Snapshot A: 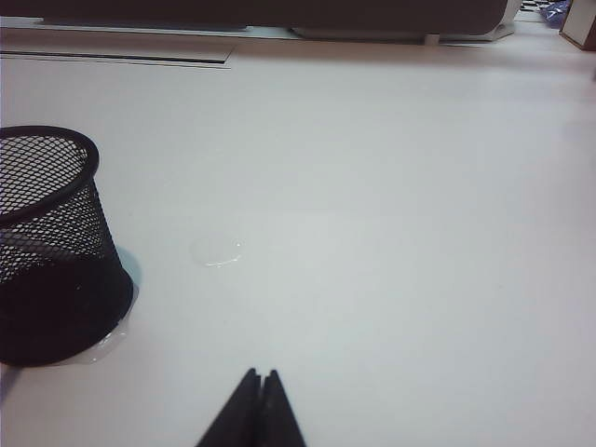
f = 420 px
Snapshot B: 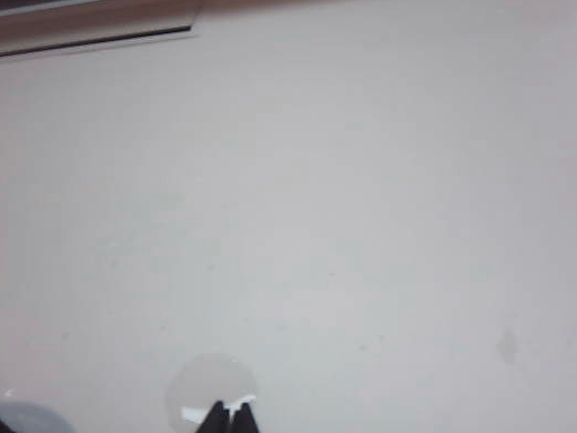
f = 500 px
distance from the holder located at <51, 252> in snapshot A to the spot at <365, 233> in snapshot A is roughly 8.1in
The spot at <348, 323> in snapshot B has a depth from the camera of 8.6in.
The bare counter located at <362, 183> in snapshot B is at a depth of 11.4in.
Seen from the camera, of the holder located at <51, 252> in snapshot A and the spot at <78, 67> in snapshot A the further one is the spot at <78, 67> in snapshot A.
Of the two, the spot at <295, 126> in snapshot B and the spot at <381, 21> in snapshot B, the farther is the spot at <381, 21> in snapshot B.
